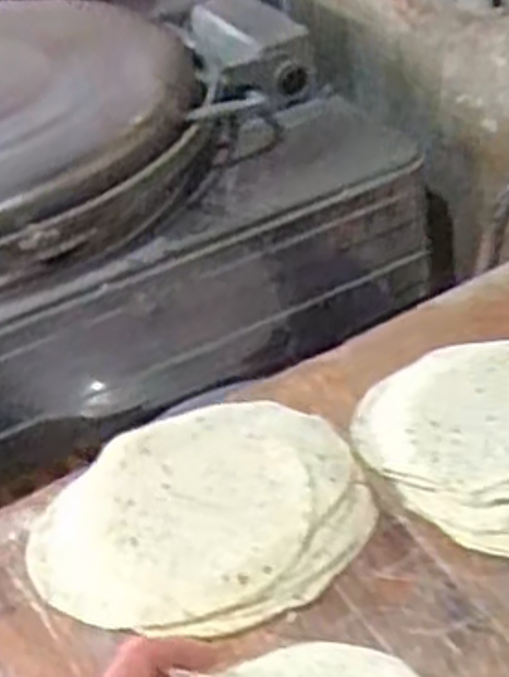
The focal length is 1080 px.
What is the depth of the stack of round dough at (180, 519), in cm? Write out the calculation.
Endpoints: (31, 585), (359, 466)
True span ≈ 21.1 cm
Apparent span = √((359 - 31)² + (585 - 466)²) = 349 px
Distance = focal length · true span / apparent span = 1080 · 21.1 / 349 = 65.3 cm
